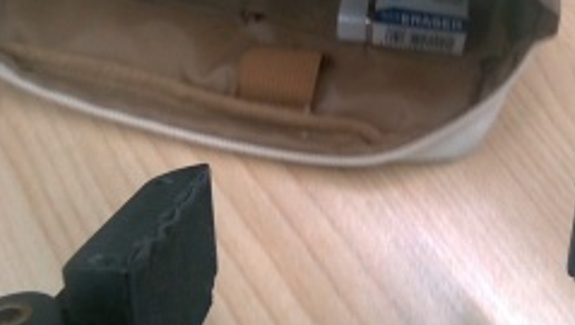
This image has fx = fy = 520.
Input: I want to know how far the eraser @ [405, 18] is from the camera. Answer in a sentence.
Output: The camera is 0.167 m from the eraser @ [405, 18].
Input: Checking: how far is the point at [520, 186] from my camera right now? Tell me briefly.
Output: 0.157 m or so.
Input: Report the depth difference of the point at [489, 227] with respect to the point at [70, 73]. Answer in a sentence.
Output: Depth difference is -0.044 m.
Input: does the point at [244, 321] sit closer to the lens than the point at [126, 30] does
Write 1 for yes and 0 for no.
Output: 1
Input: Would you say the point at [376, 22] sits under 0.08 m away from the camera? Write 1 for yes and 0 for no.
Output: 0
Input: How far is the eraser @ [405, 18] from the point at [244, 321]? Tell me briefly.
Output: Straight line: 0.106 m.
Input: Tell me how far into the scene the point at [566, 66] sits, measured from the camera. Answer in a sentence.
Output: I'd say 0.174 m.
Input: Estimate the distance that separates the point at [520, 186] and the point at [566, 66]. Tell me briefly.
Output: ~0.051 m
